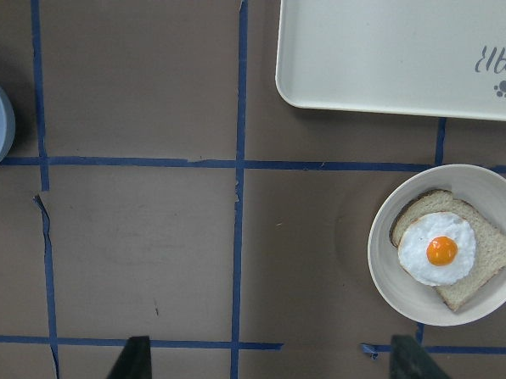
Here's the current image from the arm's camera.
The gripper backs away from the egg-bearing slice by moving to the left.
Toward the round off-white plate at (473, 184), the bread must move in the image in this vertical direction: up.
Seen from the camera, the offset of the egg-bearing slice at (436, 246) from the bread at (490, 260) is 7.2 centimeters left, 1.9 centimeters up and 1.3 centimeters back.
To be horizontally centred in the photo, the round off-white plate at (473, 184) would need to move left.
